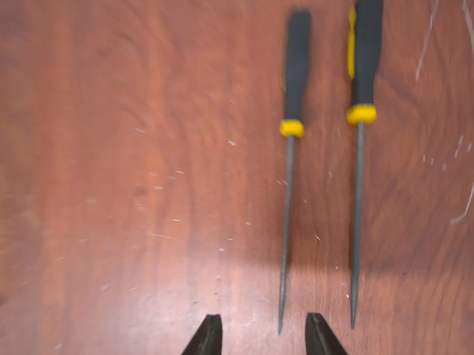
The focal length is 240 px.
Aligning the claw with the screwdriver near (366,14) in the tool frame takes 49 mm to the right and 111 mm up.
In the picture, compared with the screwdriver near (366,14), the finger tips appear lower.
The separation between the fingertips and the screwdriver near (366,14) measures 144 mm.
